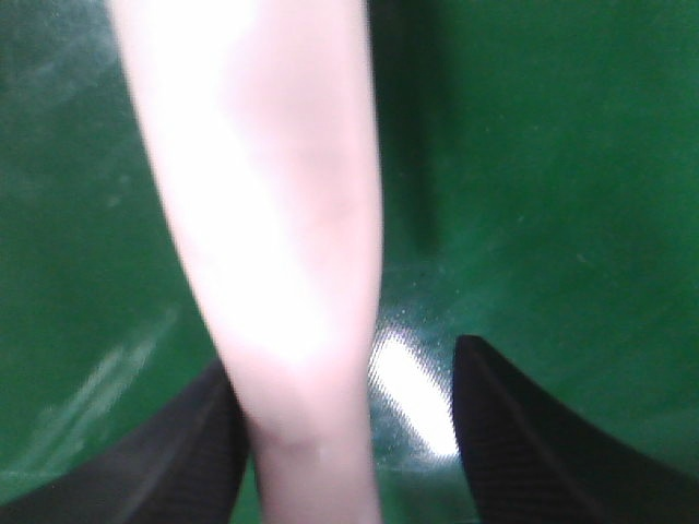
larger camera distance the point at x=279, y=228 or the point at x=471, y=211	point at x=471, y=211
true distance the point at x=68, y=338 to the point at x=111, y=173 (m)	0.057
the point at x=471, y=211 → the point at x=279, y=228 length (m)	0.084
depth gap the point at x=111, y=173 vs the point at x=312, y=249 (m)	0.059
